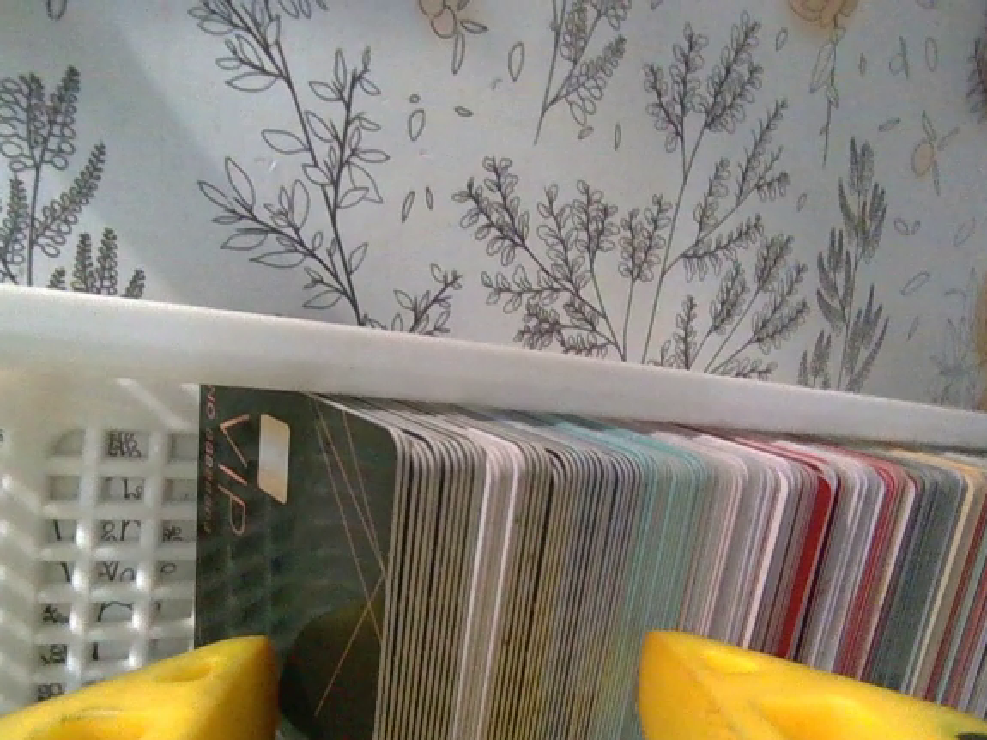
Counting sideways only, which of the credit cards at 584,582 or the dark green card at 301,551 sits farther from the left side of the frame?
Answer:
the credit cards
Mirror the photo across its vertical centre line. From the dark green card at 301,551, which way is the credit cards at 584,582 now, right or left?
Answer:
left
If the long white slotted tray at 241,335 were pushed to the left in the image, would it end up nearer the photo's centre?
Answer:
no
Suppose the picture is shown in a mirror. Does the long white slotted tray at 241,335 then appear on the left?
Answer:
no
